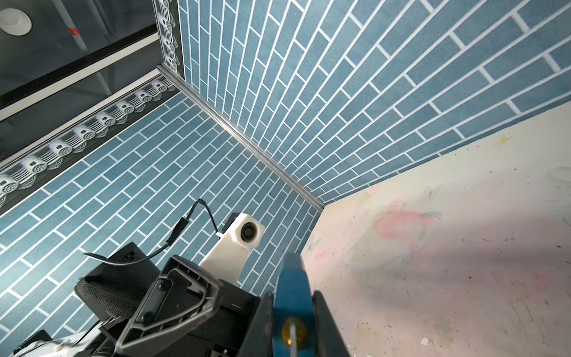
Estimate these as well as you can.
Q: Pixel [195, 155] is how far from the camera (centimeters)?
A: 84.3 cm
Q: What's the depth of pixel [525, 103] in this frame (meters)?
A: 0.368 m
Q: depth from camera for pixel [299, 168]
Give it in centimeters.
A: 90.0 cm
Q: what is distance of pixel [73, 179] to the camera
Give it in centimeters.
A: 66.2 cm
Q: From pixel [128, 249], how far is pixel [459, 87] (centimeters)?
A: 59.5 cm
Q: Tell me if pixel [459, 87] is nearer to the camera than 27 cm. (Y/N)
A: N
